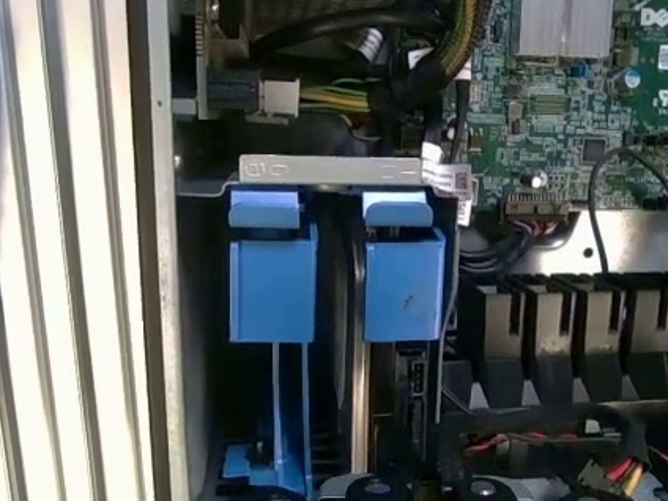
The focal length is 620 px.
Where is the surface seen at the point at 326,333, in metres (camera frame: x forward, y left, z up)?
(0.206, 0.002, -0.027)

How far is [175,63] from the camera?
146 mm

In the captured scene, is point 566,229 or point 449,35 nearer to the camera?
point 449,35

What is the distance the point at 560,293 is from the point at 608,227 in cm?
10.7

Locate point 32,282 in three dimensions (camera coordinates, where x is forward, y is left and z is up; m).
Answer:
(0.313, 0.149, -0.016)

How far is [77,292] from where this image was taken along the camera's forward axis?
1.041 ft

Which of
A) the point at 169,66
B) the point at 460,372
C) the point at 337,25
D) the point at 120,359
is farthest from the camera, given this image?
the point at 120,359

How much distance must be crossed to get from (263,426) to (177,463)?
6.7 cm

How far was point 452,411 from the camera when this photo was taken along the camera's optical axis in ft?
0.738

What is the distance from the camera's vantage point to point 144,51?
0.424ft

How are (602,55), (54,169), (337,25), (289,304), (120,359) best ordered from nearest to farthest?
1. (289,304)
2. (337,25)
3. (602,55)
4. (54,169)
5. (120,359)

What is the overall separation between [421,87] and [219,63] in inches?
2.92

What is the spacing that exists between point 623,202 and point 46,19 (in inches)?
11.37

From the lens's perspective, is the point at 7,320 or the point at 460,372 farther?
the point at 7,320

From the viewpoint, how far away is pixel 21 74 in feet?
0.954

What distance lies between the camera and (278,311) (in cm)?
15.7

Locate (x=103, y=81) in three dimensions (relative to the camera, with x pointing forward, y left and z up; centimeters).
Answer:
(29.5, 10.8, 7.9)

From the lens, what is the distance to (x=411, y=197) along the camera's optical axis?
0.510 ft

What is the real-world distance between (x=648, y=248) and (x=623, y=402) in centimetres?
12.0

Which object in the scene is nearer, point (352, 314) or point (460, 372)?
point (352, 314)

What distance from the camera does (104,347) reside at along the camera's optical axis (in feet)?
1.068

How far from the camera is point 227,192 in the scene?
0.506ft

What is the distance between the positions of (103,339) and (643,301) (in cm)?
25.7
